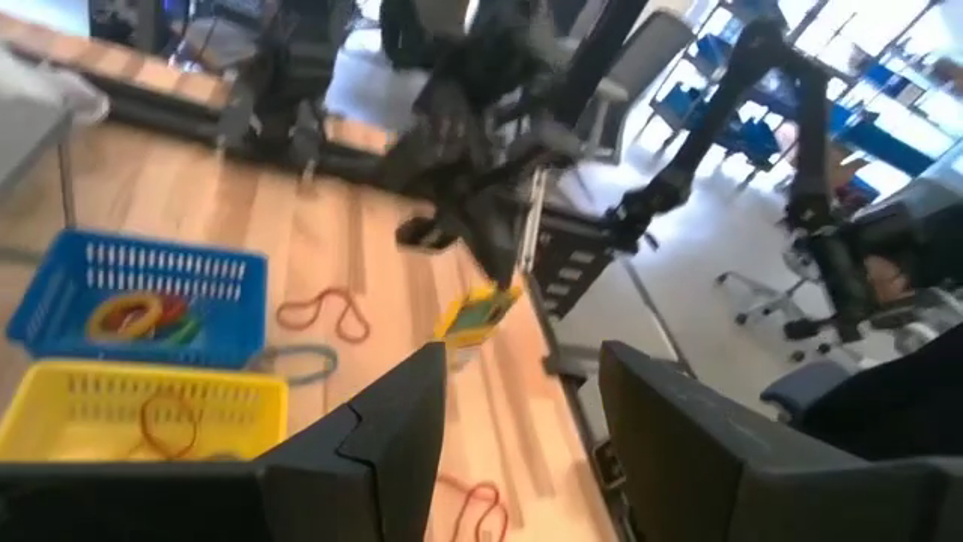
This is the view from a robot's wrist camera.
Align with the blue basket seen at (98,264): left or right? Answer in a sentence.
With the gripper as reference, the blue basket seen at (98,264) sits to the left.
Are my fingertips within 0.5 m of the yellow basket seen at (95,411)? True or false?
true
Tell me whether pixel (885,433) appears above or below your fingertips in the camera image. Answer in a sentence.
In the camera image, pixel (885,433) is below the fingertips.
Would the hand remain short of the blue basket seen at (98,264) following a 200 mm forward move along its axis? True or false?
true
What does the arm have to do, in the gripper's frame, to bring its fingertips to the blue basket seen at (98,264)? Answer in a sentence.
Using the gripper's own axes, the move from the fingertips to the blue basket seen at (98,264) is 0.331 m left, 0.072 m down and 0.281 m forward.
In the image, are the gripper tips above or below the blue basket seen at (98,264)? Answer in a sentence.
The gripper tips appear below the blue basket seen at (98,264) in the image.
